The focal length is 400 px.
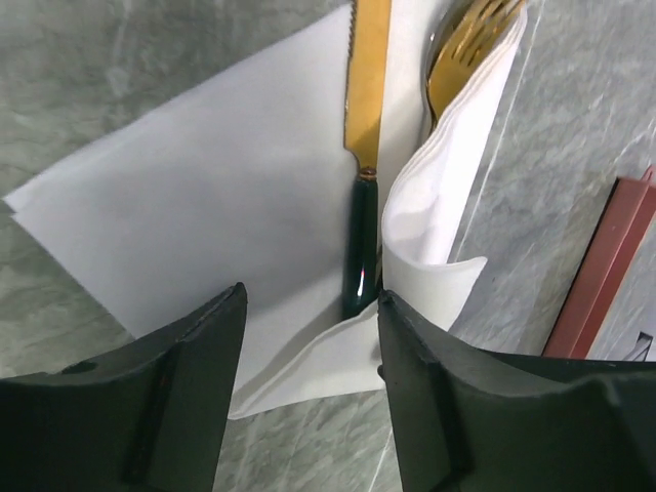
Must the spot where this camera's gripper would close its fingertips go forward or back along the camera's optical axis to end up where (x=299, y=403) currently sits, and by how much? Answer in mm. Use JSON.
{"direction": "forward", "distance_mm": 47}

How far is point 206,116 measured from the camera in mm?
125

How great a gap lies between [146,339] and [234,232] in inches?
2.29

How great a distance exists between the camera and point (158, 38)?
11.0cm

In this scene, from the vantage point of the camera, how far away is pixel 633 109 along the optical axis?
29.7 centimetres

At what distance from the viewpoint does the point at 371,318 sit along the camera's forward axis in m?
0.18

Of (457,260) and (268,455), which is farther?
(457,260)

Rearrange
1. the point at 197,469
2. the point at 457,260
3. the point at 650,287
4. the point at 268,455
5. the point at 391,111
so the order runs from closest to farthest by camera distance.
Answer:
the point at 197,469 < the point at 391,111 < the point at 268,455 < the point at 457,260 < the point at 650,287

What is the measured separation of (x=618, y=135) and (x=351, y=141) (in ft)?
0.85

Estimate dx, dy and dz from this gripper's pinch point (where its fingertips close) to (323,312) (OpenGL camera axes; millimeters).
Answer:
(4, -11, -34)

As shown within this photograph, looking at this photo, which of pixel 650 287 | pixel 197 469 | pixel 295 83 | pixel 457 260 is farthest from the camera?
pixel 650 287

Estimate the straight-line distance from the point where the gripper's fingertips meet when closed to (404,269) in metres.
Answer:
0.04

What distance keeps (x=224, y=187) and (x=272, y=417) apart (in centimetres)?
11.4

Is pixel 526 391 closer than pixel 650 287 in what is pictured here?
Yes

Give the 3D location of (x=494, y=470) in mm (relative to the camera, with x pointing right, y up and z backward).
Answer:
(23, -31, -56)

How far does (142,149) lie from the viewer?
4.63 inches

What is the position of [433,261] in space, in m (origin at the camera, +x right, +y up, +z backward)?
(0.046, -0.006, -0.175)

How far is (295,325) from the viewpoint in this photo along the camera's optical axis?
17.7 cm

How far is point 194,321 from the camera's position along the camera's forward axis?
0.349 ft

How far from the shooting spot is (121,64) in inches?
4.23

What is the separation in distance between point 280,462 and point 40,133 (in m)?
0.18

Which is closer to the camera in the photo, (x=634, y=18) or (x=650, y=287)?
(x=634, y=18)

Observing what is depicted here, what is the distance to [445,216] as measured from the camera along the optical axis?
172mm

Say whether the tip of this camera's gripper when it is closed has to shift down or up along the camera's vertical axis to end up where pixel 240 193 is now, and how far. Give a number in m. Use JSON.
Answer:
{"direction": "up", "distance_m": 0.037}

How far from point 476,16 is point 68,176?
157 mm

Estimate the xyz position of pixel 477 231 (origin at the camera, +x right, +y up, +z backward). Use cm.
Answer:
(8.7, 1.0, -23.2)

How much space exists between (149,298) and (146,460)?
71 mm
